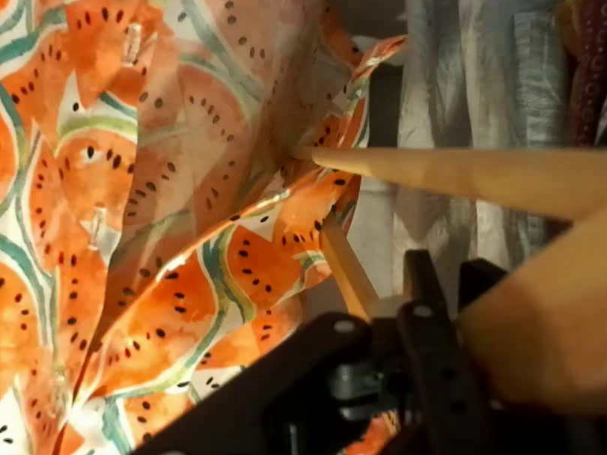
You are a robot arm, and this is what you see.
What is the true 3D distance from point <262, 441> to point <453, 422>? -> 3.1 centimeters
Measure point <510, 46> to point <495, 325>, straight line. -> 25.8 centimeters
Distance of point <510, 46> from the lens? -> 31.7 centimeters
what is distance between point <320, 319> and point <463, 366> -> 3.7 centimeters
What's the camera's distance to point <453, 422>? -> 8.1 centimeters
Tell me: point <495, 325> or point <444, 415>, which is nearer the camera? -> point <444, 415>
What depth would a depth sensor at the camera report for point <320, 319>? -> 12.3 centimeters
